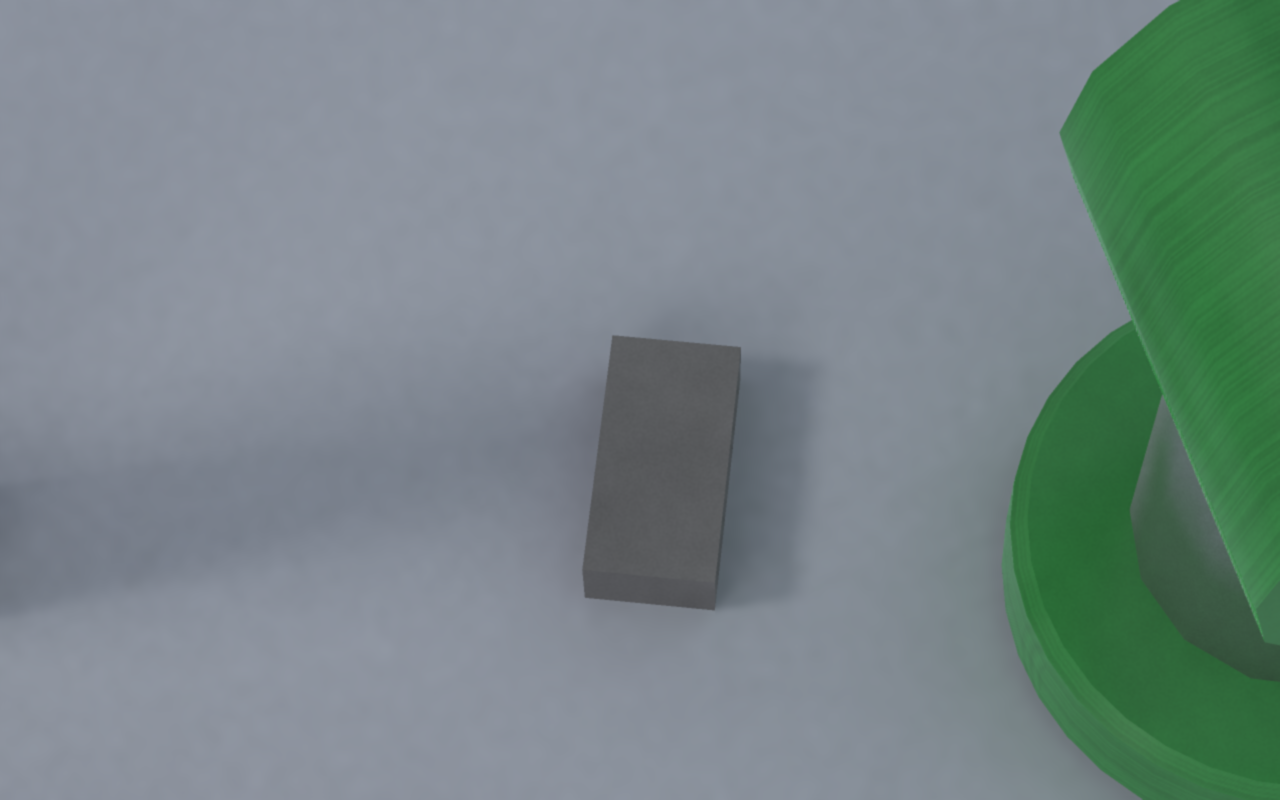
Prompt: Can you tell how far the block at pixel 662,473 is from the camera?
Response: 87.2 cm

Prompt: Range to the spot at 847,607?
Response: 87.6 cm

Prompt: does the camera sit more than 40 cm from the spot at 1177,537
Response: yes

Prompt: Camera-to-spot at 666,483 range?
Response: 87.0 cm

Prompt: Camera-to-spot at 1011,530 range?
Response: 85.0 cm

Prompt: How far would I have to move to get from the block at pixel 662,473 to the spot at 666,483 in a straight line?
Response: 0.3 cm

Prompt: I want to know how far the spot at 1143,446 is from the camera.
Response: 85.5 cm

Prompt: Give me the depth of the spot at 1106,691.
Response: 82.8 cm

